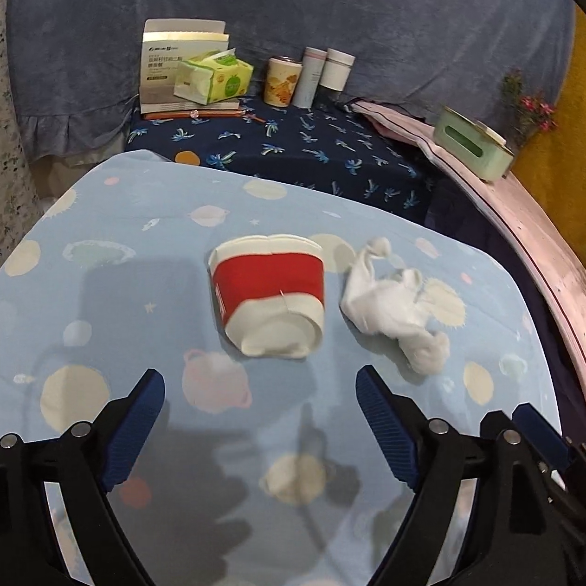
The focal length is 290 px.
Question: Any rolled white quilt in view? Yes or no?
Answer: no

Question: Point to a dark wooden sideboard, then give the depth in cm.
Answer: can't see any dark wooden sideboard

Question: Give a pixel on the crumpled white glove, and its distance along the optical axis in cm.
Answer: (x=391, y=305), 19.8cm

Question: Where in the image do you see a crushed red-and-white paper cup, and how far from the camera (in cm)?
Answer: (x=268, y=298), 16.6cm

